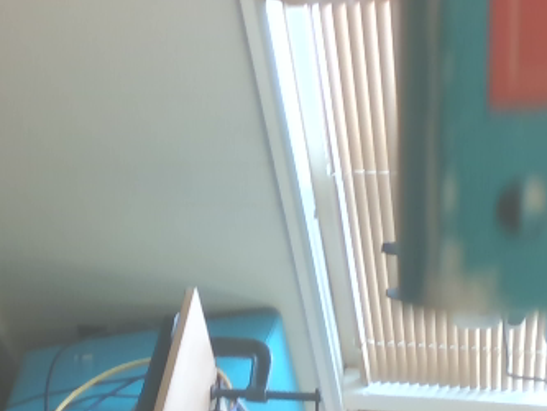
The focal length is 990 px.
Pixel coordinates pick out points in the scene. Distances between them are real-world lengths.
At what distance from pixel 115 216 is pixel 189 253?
195mm

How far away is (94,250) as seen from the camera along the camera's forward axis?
7.722 feet

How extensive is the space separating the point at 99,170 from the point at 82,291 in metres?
0.407

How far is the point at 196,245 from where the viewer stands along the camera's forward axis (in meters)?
2.303

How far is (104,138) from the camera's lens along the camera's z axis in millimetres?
2127

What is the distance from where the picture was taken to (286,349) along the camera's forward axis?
98.09 inches

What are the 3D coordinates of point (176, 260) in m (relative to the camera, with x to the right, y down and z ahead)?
(-0.229, 0.130, 2.341)

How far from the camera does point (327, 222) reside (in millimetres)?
2284

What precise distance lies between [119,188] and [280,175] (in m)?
0.373

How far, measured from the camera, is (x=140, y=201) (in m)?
2.231

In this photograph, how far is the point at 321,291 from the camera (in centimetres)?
234.3

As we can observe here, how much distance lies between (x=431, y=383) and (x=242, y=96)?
3.409 ft

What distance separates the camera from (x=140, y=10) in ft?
6.270

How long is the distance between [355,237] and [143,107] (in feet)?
1.945

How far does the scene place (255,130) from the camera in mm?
2065

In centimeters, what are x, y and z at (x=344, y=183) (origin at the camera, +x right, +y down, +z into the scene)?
(15.5, -4.9, 220.9)

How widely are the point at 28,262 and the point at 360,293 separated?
815mm

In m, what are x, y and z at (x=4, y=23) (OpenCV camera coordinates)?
(-0.532, -0.359, 1.966)
